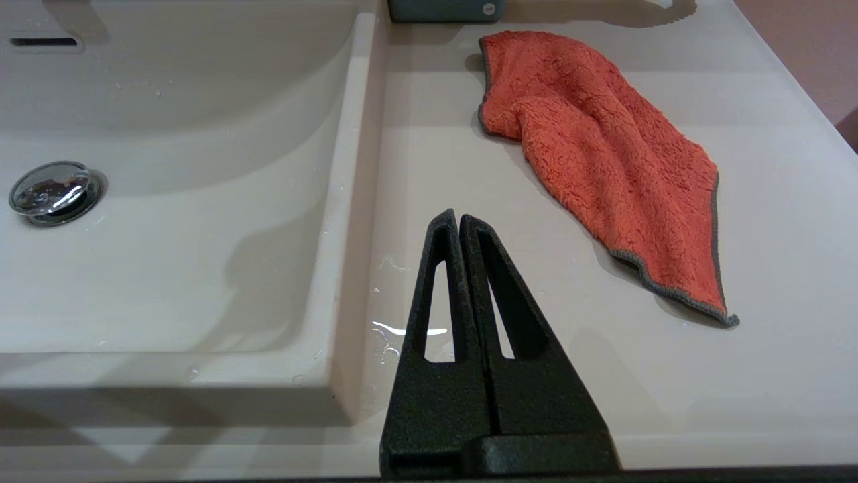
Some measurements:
The distance from the camera to the orange-red towel at column 602, row 162 is 11.9 in.
The actual length of the orange-red towel at column 602, row 162 is close to 9.8 in.
